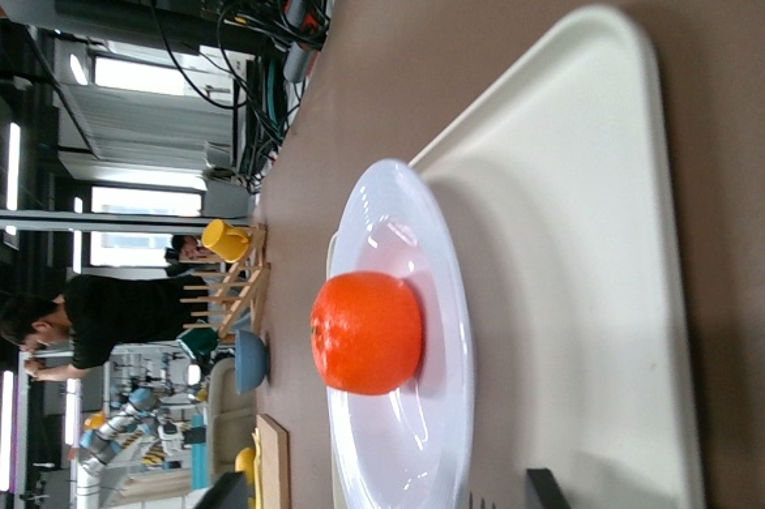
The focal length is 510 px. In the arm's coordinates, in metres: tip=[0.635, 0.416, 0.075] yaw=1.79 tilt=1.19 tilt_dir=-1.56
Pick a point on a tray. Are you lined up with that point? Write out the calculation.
Tray: at (546, 176)
Spot straight below the gripper: (560, 456)
Error right in the picture ≈ 0.000 m
Error up in the picture ≈ 0.107 m
Picture right, in the arm's axes = (cos(yaw), sin(yaw)) = (cos(1.79), sin(1.79)) = (-0.217, 0.976)
Picture up, in the arm's axes = (-sin(yaw), cos(yaw)) = (-0.976, -0.217)
Move = error right * picture right + error up * picture up = 0.000 * (-0.217, 0.976) + 0.107 * (-0.976, -0.217) = (-0.104, -0.023) m
Target = tip + move = (0.635, 0.416) + (-0.104, -0.023) = (0.531, 0.393) m
Distance to move = sqrt((-0.104)^2 + (-0.023)^2) = 0.107 m
Lined up (within 0.02 m)? 0.107 >= 0.02, so no
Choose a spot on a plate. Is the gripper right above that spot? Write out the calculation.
Plate: at (401, 443)
Spot straight below the gripper: (560, 456)
Error right in the picture ≈ -0.144 m
Error up in the picture ≈ -0.020 m, ignoring height (the point only appears above the landing spot because of the viewpoint)
Picture right, in the arm's axes = (cos(yaw), sin(yaw)) = (cos(1.79), sin(1.79)) = (-0.217, 0.976)
Picture up, in the arm's axes = (-sin(yaw), cos(yaw)) = (-0.976, -0.217)
Move = error right * picture right + error up * picture up = -0.144 * (-0.217, 0.976) + (-0.020) * (-0.976, -0.217) = (0.051, -0.136) m
Target = tip + move = (0.635, 0.416) + (0.051, -0.136) = (0.686, 0.280) m
Distance to move = sqrt(0.051^2 + (-0.136)^2) = 0.145 m
Lined up (within 0.02 m)? 0.145 >= 0.02, so no
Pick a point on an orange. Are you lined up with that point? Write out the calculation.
Orange: at (367, 326)
Spot straight below the gripper: (560, 456)
Error right in the picture ≈ -0.103 m
Error up in the picture ≈ 0.052 m
Picture right, in the arm's axes = (cos(yaw), sin(yaw)) = (cos(1.79), sin(1.79)) = (-0.217, 0.976)
Picture up, in the arm's axes = (-sin(yaw), cos(yaw)) = (-0.976, -0.217)
Move = error right * picture right + error up * picture up = -0.103 * (-0.217, 0.976) + 0.052 * (-0.976, -0.217) = (-0.028, -0.112) m
Target = tip + move = (0.635, 0.416) + (-0.028, -0.112) = (0.607, 0.304) m
Distance to move = sqrt((-0.028)^2 + (-0.112)^2) = 0.115 m
Lined up (within 0.02 m)? 0.115 >= 0.02, so no
